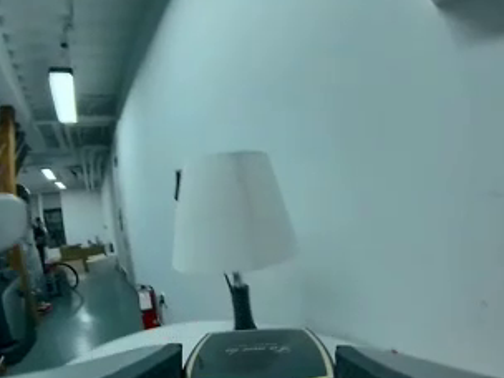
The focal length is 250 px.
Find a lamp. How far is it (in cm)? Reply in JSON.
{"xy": [231, 218], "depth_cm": 32.8}
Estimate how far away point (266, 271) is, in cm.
63.7
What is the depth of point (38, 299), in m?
2.563
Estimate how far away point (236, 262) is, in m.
0.319
